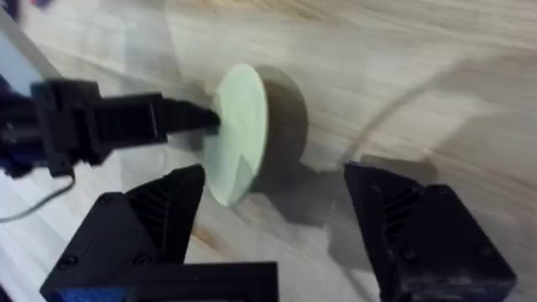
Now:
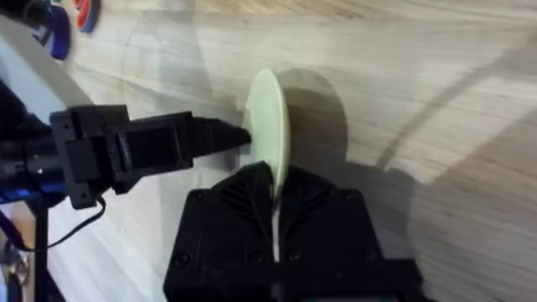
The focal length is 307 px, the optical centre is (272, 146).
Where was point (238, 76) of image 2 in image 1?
[207, 63]
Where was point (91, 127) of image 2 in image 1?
[71, 99]
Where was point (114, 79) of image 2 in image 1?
[73, 58]
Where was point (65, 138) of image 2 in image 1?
[47, 109]
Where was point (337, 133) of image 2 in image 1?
[295, 118]
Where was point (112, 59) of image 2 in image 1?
[70, 38]
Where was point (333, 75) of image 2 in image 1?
[293, 68]
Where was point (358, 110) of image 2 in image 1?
[313, 98]
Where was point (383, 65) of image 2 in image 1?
[335, 62]
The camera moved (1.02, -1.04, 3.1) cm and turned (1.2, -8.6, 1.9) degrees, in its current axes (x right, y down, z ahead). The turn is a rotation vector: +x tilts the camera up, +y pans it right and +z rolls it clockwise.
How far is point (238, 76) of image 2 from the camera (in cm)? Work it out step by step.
Same point in image 1: (207, 63)
Lens distortion: small
With the camera's turn undone = (207, 63) rotated by (-1.2, 8.6, -1.9) degrees = (252, 73)
Disparity in x = 252 - 238 = 14 px
Pixels from centre = 252 - 272 = -20 px
Depth = (focal length * move right - pixels from centre * move ahead) / disparity = (307 * 1.02 - (-20) * 3.1) / 14 = (313.14 - (-62)) / 14 = 375.14 / 14 = 26.8 cm
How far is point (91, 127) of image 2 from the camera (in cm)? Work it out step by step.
Same point in image 1: (71, 99)
Lens distortion: small
With the camera's turn undone = (71, 99) rotated by (-1.2, 8.6, -1.9) degrees = (131, 114)
Disparity in x = 131 - 91 = 40 px
Pixels from centre = 131 - 272 = -141 px
Depth = (focal length * move right - pixels from centre * move ahead) / disparity = (307 * 1.02 - (-141) * 3.1) / 40 = (313.14 - (-437.1)) / 40 = 750.24 / 40 = 18.8 cm
